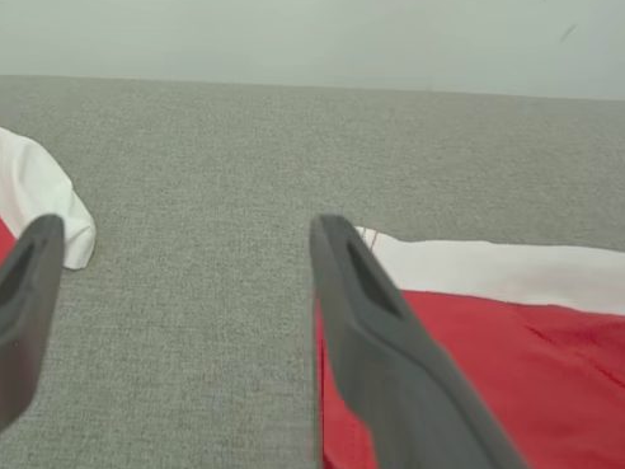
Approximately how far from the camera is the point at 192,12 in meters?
0.559

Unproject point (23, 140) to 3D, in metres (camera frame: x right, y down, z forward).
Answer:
(-0.134, -0.043, 0.268)

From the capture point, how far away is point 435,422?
0.076 m

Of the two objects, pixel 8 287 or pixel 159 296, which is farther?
pixel 159 296

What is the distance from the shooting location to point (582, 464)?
23.1 cm

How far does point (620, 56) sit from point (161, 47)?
43.7 centimetres

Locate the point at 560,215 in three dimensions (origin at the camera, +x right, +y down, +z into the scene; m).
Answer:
(0.120, -0.011, 0.338)

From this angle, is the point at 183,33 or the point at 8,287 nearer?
the point at 8,287

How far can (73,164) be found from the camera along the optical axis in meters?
0.322

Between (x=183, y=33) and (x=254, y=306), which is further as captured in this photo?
(x=183, y=33)

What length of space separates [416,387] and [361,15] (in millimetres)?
551

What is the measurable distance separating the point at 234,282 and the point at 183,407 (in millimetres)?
63

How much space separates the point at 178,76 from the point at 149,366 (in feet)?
1.397

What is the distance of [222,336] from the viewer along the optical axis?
24.6cm

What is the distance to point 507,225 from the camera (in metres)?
0.324

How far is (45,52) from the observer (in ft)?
1.848

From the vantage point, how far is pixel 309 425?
22.5 cm

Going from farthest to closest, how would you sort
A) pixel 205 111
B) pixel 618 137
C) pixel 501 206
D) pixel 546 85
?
pixel 546 85 > pixel 618 137 > pixel 205 111 > pixel 501 206

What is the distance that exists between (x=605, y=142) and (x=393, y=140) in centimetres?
13.4

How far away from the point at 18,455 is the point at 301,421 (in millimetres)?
97

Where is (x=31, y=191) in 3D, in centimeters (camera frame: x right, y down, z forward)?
(-12.5, -1.8, 25.9)

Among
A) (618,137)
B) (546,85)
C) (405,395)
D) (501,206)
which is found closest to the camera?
(405,395)

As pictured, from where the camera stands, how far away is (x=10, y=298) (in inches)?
3.11
